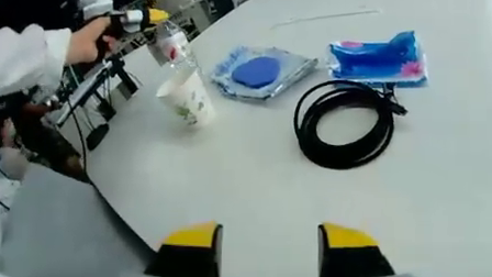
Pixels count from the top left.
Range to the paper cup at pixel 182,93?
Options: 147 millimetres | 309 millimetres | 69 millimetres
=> 309 millimetres
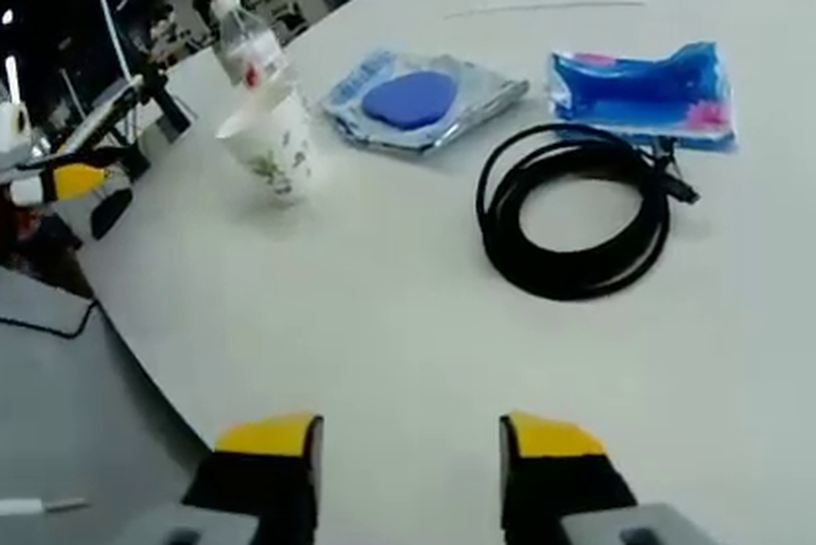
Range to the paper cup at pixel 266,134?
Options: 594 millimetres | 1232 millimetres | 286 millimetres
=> 286 millimetres
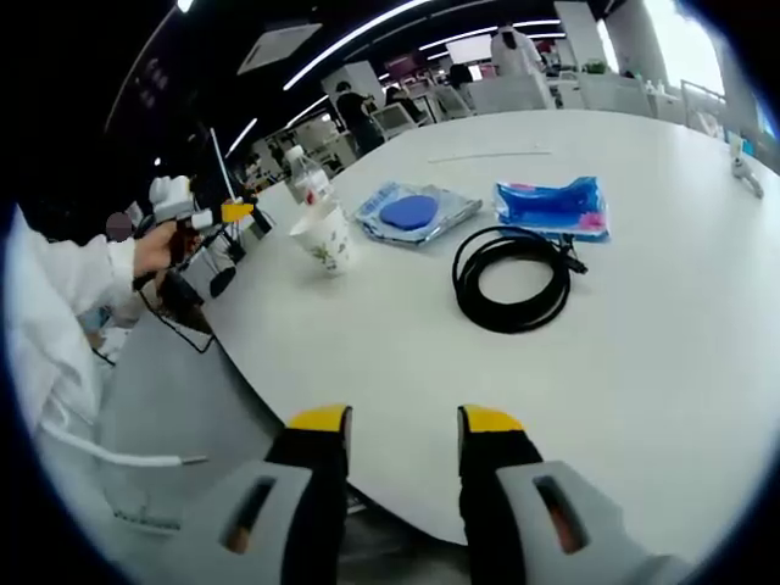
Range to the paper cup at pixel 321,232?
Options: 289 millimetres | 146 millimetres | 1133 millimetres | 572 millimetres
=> 289 millimetres
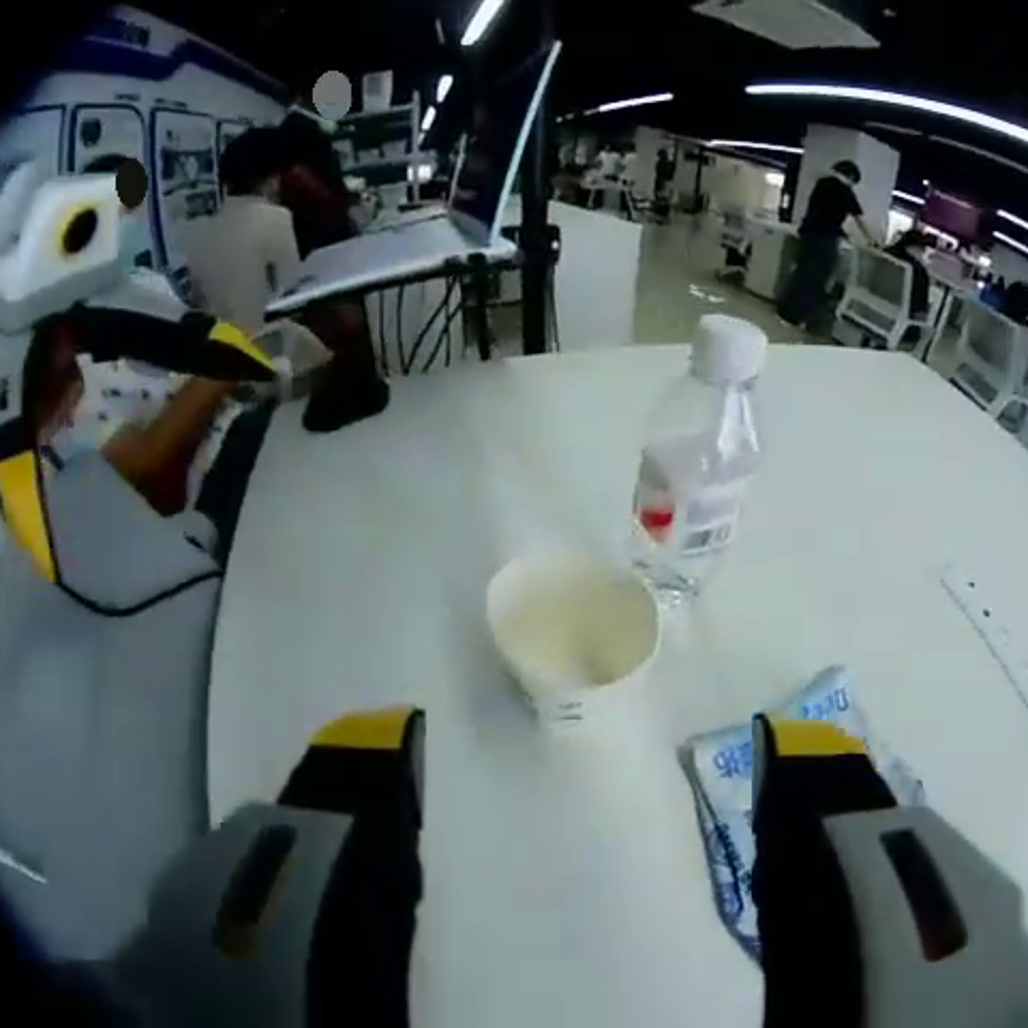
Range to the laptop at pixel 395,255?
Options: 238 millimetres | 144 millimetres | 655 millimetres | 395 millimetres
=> 395 millimetres
